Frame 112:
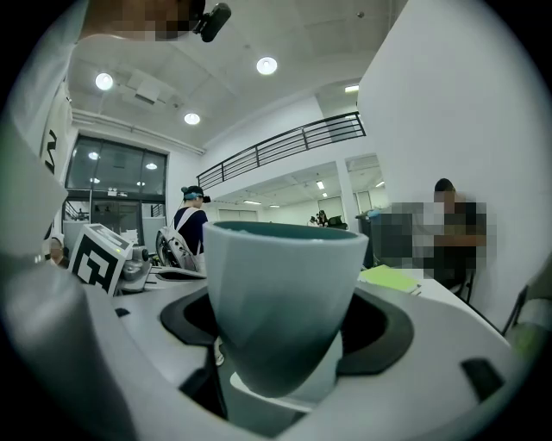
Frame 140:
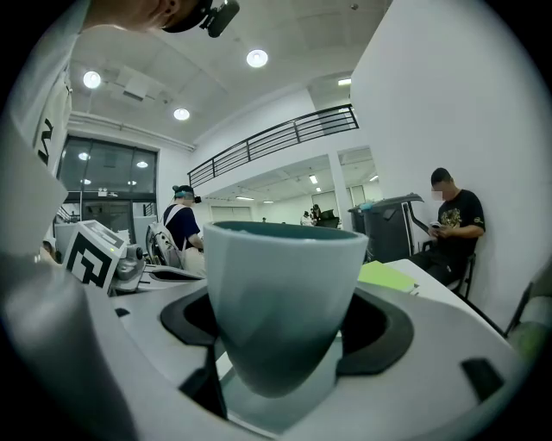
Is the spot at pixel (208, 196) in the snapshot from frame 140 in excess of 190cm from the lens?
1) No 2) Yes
2
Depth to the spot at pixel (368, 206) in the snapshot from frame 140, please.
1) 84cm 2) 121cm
2
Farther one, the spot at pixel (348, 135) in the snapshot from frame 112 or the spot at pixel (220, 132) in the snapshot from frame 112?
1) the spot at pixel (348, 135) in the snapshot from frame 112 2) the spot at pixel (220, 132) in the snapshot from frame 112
2
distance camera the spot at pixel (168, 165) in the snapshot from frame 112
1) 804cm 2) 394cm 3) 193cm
2
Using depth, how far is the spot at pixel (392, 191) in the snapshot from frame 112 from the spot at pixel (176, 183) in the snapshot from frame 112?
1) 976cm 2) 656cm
2
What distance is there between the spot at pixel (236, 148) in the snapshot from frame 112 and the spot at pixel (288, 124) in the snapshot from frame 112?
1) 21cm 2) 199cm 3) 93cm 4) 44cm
2
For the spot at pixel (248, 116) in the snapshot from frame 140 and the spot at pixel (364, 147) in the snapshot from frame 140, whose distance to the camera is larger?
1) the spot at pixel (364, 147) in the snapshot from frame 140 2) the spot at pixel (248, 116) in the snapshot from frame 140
2
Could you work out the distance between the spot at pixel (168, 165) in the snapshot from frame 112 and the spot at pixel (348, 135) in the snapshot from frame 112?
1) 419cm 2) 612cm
2
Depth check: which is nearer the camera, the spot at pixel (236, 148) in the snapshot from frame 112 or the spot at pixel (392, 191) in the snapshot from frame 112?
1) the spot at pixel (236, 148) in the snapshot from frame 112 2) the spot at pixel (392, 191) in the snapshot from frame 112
2
